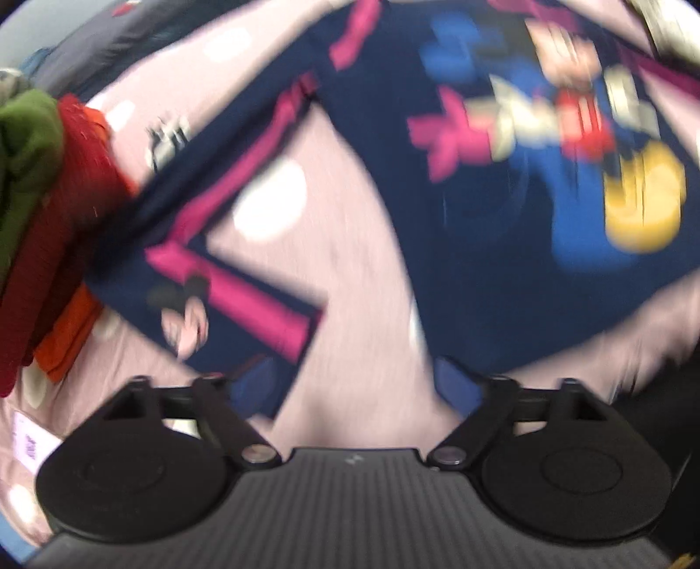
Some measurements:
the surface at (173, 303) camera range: 236 mm
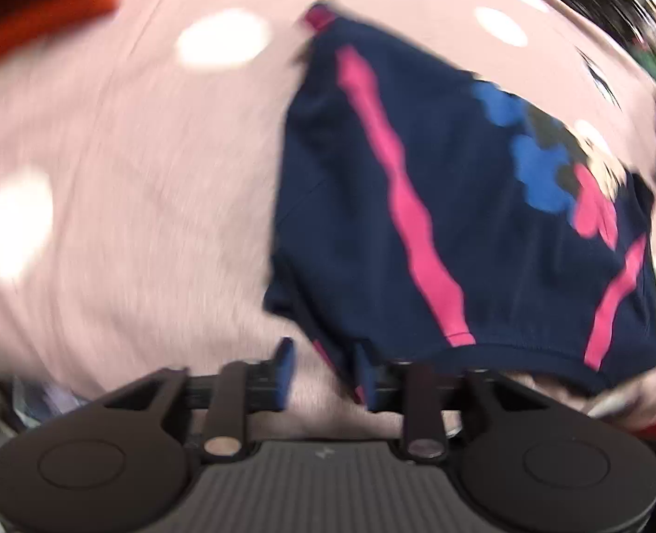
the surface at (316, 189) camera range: 171 mm
